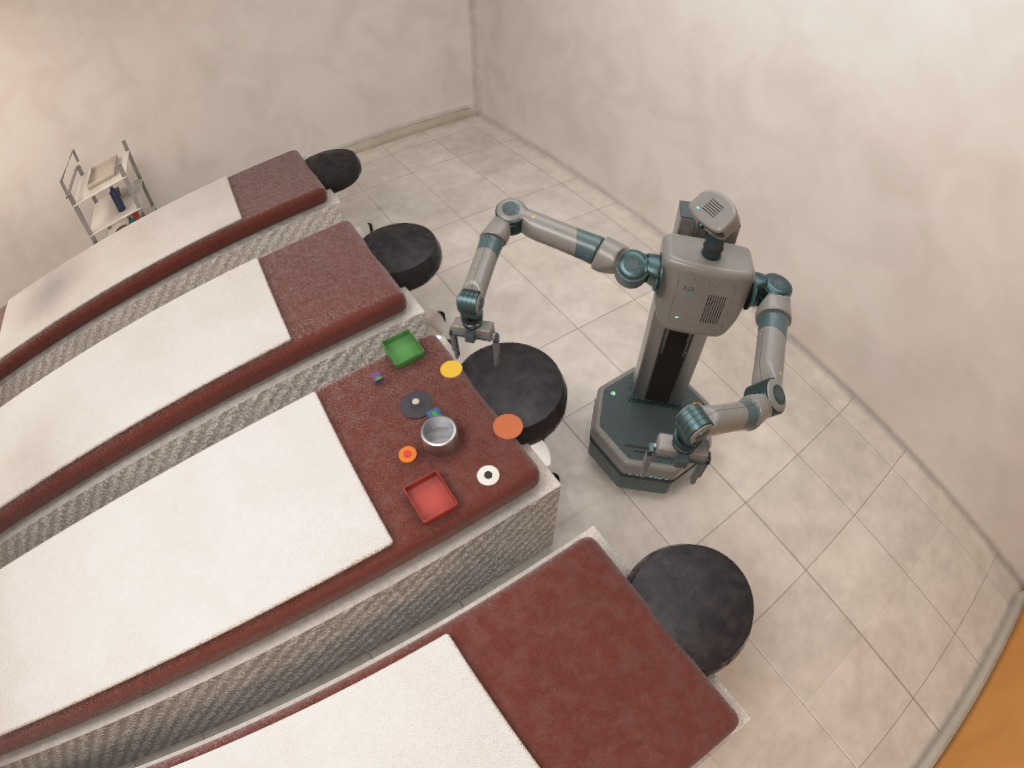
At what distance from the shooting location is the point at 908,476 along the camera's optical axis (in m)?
2.31

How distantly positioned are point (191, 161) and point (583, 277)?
3.38 meters

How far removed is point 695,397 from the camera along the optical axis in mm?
2354

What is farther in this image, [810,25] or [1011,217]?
[810,25]

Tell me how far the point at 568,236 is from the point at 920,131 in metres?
1.75

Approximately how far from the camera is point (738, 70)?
2289 mm

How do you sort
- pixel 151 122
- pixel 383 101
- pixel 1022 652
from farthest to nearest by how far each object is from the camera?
pixel 383 101 → pixel 151 122 → pixel 1022 652

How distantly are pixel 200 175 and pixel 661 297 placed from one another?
13.316 ft

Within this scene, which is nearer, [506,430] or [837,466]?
[506,430]

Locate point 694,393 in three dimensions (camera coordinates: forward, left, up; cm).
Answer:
(236.8, -86.4, -4.5)

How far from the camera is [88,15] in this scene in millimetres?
2174

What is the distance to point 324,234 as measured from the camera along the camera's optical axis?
8.056ft

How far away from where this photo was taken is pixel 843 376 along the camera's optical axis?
2665 millimetres

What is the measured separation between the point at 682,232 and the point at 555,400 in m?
0.73

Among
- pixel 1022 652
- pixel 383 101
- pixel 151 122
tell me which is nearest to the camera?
pixel 1022 652

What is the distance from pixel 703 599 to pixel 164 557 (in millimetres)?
1726

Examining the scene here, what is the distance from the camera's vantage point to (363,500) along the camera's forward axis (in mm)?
1562

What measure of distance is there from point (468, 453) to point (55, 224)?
4.21 metres

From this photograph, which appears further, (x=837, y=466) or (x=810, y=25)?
(x=837, y=466)

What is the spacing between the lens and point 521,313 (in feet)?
10.06

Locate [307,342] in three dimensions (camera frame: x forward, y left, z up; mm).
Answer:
(2025, 840, 170)

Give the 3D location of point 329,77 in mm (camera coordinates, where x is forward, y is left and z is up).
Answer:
(3764, 1570, 2637)

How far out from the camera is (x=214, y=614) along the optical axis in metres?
1.31
